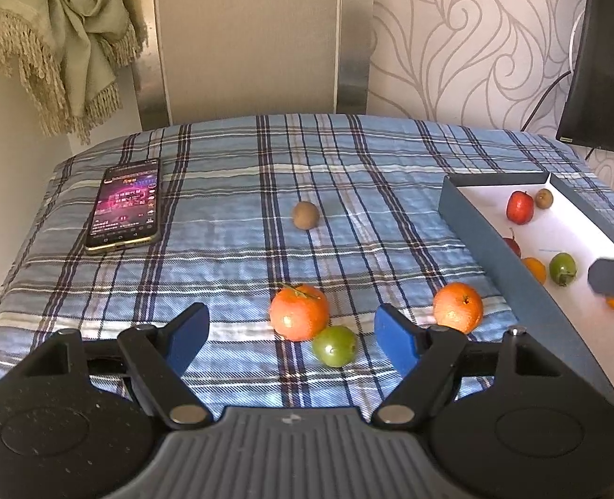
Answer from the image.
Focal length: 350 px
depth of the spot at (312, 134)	444 mm
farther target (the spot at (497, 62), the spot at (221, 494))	The spot at (497, 62)
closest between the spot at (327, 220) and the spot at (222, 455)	The spot at (222, 455)
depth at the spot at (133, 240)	290 mm
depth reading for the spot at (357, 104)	547 mm
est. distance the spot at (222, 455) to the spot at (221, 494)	9 mm
